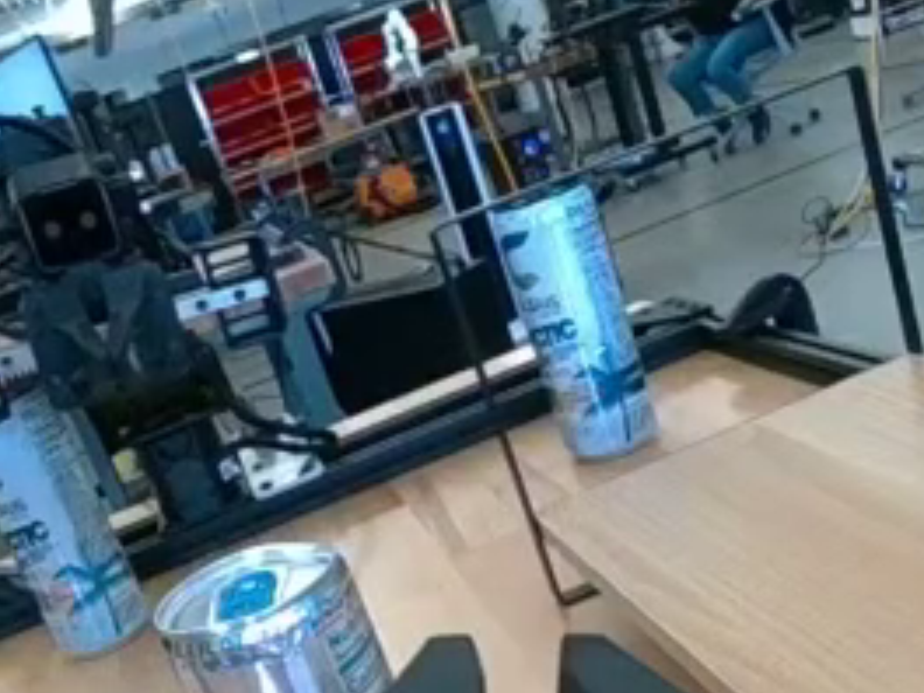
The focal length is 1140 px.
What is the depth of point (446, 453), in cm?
77.7
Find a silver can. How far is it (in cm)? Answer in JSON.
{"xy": [264, 621], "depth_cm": 27.9}
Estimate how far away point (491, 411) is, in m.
0.793
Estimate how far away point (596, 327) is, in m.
0.638
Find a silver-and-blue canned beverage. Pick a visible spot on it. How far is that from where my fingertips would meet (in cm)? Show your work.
Where the fingertips would meet: pixel (517, 690), depth ≈ 10.9 cm
Silver-and-blue canned beverage: pixel (554, 239), depth ≈ 61.9 cm
Ahead = object depth − fingertip depth = 61.9 − 10.9 = 51.0 cm
Right of the fingertips ≈ 7.0 cm
Down from the fingertips ≈ -15.9 cm
Distance = √(ahead² + right² + down²) = √(51.0² + 7.0² + (-15.9)²) = 53.9 cm
